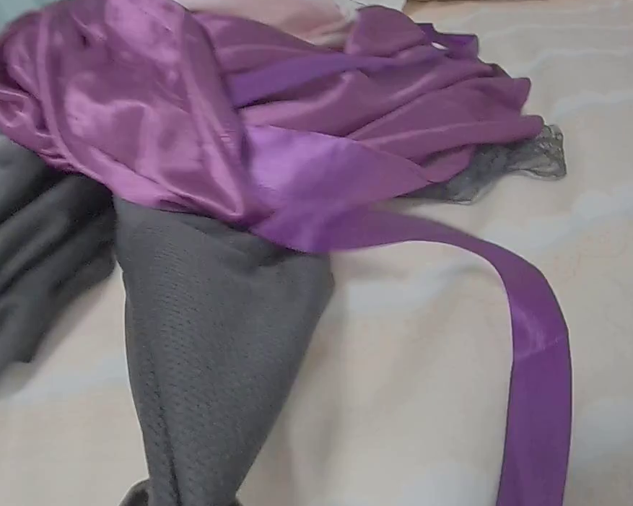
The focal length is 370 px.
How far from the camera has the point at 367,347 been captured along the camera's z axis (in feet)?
0.43

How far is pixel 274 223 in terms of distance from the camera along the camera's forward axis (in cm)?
14.4

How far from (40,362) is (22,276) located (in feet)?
0.15

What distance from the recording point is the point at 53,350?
144 mm

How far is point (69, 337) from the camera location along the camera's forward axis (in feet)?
0.49

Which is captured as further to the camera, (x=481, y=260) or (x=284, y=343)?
(x=481, y=260)

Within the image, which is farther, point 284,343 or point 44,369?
point 44,369

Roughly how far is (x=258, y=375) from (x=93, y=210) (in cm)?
15.1

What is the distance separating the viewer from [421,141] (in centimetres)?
17.4

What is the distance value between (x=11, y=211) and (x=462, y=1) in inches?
21.98

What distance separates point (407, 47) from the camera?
250mm

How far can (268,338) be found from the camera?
0.10 meters

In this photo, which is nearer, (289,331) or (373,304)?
(289,331)

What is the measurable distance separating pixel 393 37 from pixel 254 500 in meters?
0.28

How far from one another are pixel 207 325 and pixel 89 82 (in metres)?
0.17

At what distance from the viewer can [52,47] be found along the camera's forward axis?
0.18 meters

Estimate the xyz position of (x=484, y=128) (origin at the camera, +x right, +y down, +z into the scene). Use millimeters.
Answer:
(81, -57, 178)

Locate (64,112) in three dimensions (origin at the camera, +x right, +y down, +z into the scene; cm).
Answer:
(-13.2, -8.3, 16.9)

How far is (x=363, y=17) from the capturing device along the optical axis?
26.5 centimetres

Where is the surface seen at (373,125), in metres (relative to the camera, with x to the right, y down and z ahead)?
(0.029, -0.059, 0.180)

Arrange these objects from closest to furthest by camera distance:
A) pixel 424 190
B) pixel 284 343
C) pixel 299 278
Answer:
pixel 284 343 < pixel 299 278 < pixel 424 190

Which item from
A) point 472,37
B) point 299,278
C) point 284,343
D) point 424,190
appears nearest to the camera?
point 284,343

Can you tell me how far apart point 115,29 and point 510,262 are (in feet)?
0.73
